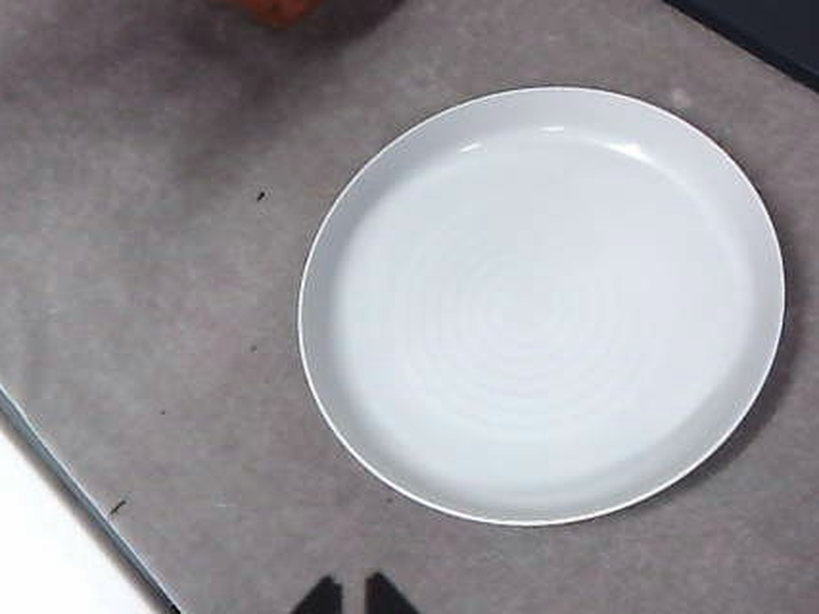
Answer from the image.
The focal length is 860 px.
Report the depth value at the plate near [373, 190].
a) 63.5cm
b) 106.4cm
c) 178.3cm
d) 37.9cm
d) 37.9cm
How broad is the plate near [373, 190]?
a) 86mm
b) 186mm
b) 186mm
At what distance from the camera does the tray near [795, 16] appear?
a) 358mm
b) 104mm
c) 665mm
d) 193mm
a) 358mm
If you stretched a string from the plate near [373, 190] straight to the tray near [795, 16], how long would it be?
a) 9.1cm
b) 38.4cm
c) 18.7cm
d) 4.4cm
c) 18.7cm
